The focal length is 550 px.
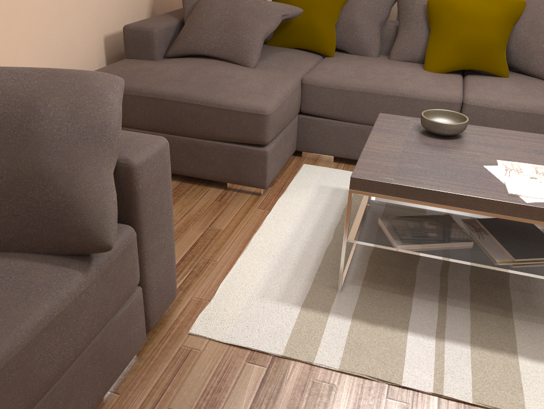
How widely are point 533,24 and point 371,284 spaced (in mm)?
2250

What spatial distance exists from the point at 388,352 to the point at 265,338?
1.54 ft

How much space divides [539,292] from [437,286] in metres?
0.45

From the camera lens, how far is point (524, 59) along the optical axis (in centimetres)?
362

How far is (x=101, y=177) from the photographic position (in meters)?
1.64

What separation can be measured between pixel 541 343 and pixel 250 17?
8.40 ft

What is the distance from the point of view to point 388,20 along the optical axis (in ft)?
14.2

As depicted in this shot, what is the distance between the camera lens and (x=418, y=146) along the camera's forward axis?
247cm

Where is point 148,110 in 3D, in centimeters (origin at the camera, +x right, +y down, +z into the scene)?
(-71, -54, 317)

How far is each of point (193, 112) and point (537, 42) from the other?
225 centimetres

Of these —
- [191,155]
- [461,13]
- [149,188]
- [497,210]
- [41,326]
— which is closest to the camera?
[41,326]

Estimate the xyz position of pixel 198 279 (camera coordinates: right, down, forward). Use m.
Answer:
(-0.33, 0.34, 2.46)

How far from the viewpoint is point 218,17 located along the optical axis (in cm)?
363

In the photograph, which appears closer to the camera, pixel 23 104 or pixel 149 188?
pixel 23 104

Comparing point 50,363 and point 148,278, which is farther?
point 148,278

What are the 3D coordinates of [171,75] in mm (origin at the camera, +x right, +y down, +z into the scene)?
(-602, -773, 3303)

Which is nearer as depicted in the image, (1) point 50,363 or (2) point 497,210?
(1) point 50,363

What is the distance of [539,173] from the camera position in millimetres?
2244

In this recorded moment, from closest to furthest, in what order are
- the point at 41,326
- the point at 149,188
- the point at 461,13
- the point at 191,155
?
the point at 41,326 → the point at 149,188 → the point at 191,155 → the point at 461,13

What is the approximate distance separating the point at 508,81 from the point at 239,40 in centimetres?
174

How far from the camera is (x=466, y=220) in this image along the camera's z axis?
246 centimetres

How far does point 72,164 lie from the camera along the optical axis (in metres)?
1.60

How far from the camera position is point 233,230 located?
286cm
